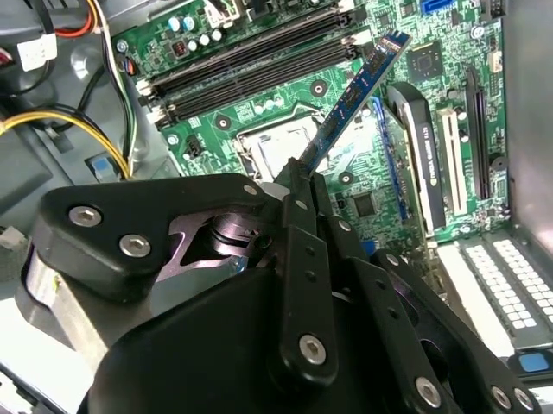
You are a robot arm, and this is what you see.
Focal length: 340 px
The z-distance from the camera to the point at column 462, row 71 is 9.0 in.
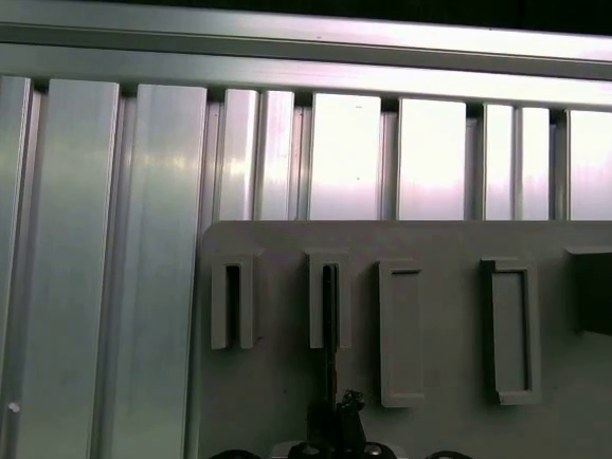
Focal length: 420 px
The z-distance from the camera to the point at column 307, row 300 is 7.0 in.
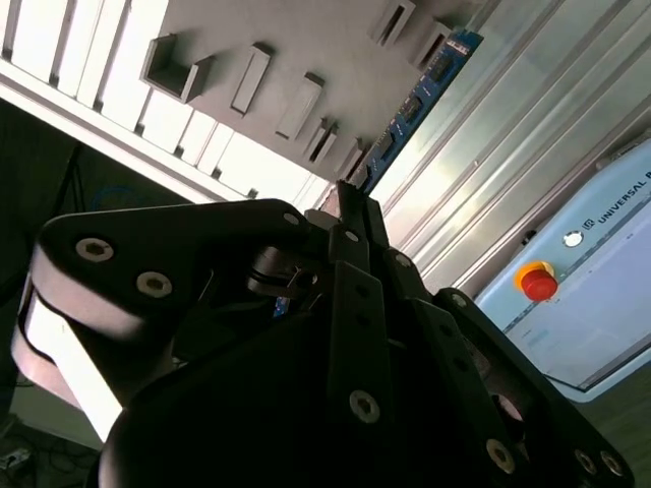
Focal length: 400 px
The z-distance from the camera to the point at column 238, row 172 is 15.3 in.
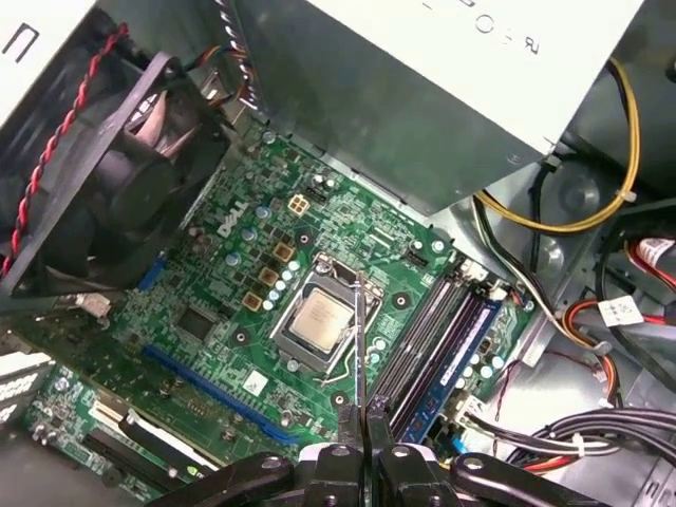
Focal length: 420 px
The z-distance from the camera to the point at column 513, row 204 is 11.5 in.
